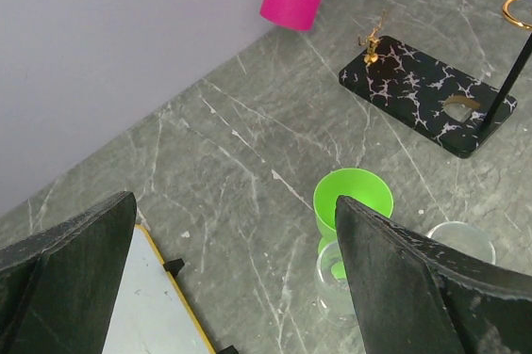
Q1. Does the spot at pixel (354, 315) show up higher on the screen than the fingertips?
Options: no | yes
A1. no

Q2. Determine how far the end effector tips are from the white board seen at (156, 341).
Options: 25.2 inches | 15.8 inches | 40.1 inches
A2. 15.8 inches

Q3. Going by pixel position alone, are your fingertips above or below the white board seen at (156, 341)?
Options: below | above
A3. above

